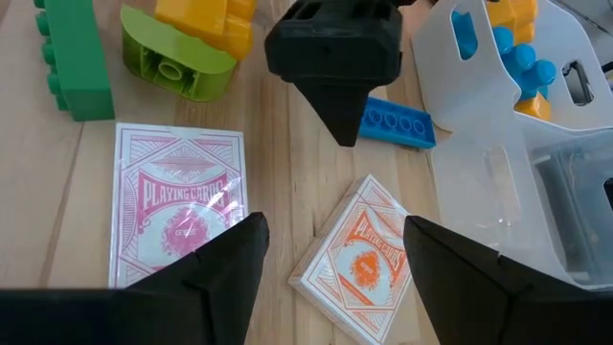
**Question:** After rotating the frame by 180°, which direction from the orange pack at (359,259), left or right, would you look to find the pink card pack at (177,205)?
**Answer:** right

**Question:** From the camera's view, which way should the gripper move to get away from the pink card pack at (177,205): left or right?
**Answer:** right

